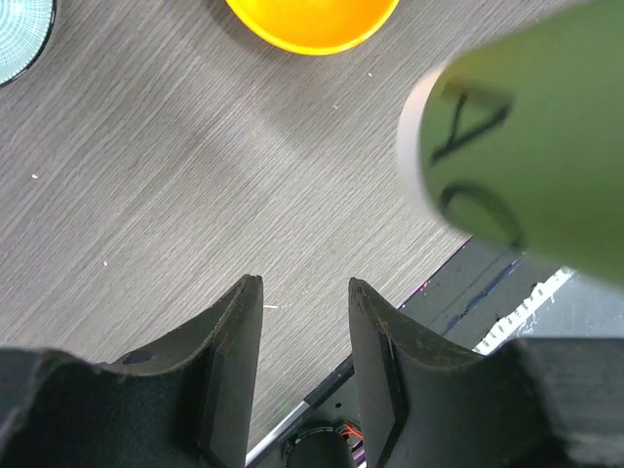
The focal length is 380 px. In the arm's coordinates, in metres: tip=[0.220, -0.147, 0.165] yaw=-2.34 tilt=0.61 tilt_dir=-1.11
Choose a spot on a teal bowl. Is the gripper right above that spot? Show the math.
Teal bowl: pixel (26, 19)
Spot straight below the gripper: (259, 200)
Offset right in the picture ≈ -0.125 m
Offset up in the picture ≈ 0.112 m
Picture right, in the arm's axes = (cos(yaw), sin(yaw)) = (cos(-2.34), sin(-2.34)) = (-0.696, -0.718)
Picture up, in the arm's axes = (-sin(yaw), cos(yaw)) = (0.718, -0.696)
Move = offset right × picture right + offset up × picture up = -0.125 × (-0.696, -0.718) + 0.112 × (0.718, -0.696) = (0.167, 0.012) m
Goal = tip + move = (0.220, -0.147) + (0.167, 0.012) = (0.387, -0.135) m
Length of the move = √(0.167² + 0.012²) = 0.167 m
Lined up (within 0.02 m)? 0.167 ≥ 0.02, so no
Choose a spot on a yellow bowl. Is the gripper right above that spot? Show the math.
Yellow bowl: pixel (302, 26)
Spot straight below the gripper: (259, 200)
Offset right in the picture ≈ 0.026 m
Offset up in the picture ≈ 0.113 m
Picture right, in the arm's axes = (cos(yaw), sin(yaw)) = (cos(-2.34), sin(-2.34)) = (-0.696, -0.718)
Picture up, in the arm's axes = (-sin(yaw), cos(yaw)) = (0.718, -0.696)
Move = offset right × picture right + offset up × picture up = 0.026 × (-0.696, -0.718) + 0.113 × (0.718, -0.696) = (0.063, -0.097) m
Goal = tip + move = (0.220, -0.147) + (0.063, -0.097) = (0.283, -0.244) m
Length of the move = √(0.063² + (-0.097)²) = 0.116 m
Lined up (within 0.02 m)? 0.116 ≥ 0.02, so no
